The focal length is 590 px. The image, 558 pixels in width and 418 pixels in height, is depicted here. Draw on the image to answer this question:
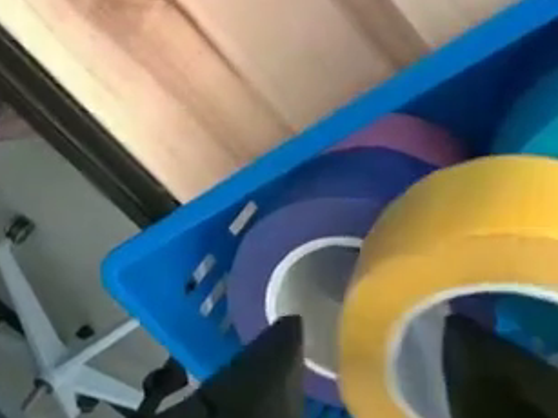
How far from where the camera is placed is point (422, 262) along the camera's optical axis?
0.281 feet

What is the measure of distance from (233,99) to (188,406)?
116 mm

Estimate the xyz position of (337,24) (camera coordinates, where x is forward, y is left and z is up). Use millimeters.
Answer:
(152, -15, 47)

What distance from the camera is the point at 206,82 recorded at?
173 millimetres

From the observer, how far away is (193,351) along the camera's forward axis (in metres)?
0.163

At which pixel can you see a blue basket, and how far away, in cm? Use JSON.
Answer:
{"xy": [206, 255], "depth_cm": 17.0}

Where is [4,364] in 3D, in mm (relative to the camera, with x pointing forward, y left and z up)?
(1275, 578, -330)

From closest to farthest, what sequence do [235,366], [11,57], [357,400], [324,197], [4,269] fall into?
[235,366]
[357,400]
[324,197]
[11,57]
[4,269]

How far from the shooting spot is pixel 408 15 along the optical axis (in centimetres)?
14.4

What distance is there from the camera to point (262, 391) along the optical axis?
0.243 ft

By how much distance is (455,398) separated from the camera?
9.3 cm

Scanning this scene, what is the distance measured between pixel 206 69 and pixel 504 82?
82 mm

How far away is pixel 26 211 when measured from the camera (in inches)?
43.77

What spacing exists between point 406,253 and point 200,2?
105mm

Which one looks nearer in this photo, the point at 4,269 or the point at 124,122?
the point at 124,122

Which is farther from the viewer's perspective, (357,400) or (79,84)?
(79,84)

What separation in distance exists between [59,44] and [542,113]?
0.140 metres

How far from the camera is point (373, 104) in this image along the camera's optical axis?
0.109 meters
